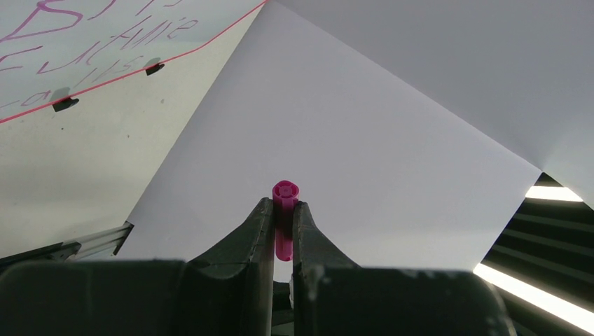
Input: Which sits closer to the camera, the surface at column 129, row 170 or the surface at column 548, row 19, in this frame?
Output: surface at column 548, row 19
Input: Is the surface at column 108, row 32 or is the surface at column 582, row 247 the farther one from the camera?
Output: surface at column 582, row 247
Input: depth check: the surface at column 16, row 42 beyond the surface at column 102, row 249? (Y/N)
Output: N
Input: What is the depth value of the surface at column 68, row 166 (centimeters)? Roughly is fine. Number only.
Output: 45
Input: distance from the surface at column 68, row 166 to the surface at column 102, row 249 (centimeters)? Roughly is fine. Number only.
Output: 36
